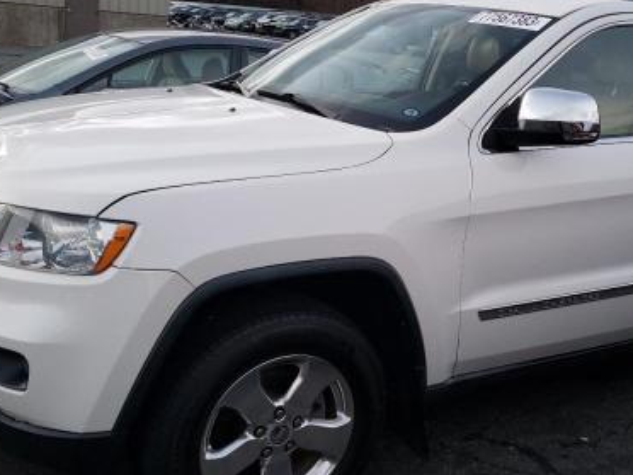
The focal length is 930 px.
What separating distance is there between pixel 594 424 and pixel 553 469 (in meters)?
0.52

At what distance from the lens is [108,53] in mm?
6222

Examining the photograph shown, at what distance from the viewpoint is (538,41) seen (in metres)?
3.40

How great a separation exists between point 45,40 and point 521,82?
28.1 m

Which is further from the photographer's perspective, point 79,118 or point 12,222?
point 79,118

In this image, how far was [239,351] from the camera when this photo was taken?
270 cm

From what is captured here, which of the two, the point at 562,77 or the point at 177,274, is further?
the point at 562,77

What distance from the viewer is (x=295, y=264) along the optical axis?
2.75 metres

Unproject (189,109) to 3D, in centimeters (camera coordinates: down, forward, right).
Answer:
(-46, 338, -45)

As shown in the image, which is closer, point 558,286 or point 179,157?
point 179,157

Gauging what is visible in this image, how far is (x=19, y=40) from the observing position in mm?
28734

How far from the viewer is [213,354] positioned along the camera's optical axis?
2.68 meters

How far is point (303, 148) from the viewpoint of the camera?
2.91 m

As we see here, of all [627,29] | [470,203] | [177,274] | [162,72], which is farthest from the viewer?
[162,72]

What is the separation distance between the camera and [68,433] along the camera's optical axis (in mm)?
2575

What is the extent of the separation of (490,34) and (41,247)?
6.22ft

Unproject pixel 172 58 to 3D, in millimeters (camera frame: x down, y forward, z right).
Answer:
(-1189, 6295, -952)

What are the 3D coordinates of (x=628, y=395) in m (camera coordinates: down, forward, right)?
(0.77, 4.39, 1.51)

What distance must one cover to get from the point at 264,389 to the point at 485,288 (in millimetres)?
859

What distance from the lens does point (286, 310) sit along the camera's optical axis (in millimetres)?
2818

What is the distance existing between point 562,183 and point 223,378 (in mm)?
1450

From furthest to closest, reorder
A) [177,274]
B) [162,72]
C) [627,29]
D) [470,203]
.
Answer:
[162,72] → [627,29] → [470,203] → [177,274]

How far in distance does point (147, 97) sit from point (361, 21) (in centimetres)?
111
